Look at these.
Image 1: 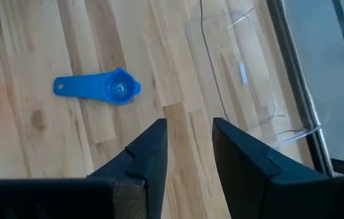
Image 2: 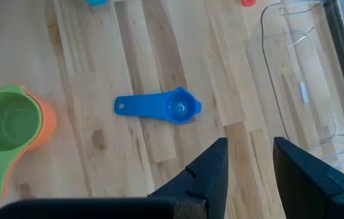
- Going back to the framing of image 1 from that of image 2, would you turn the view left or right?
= right
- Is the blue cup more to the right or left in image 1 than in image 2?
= left
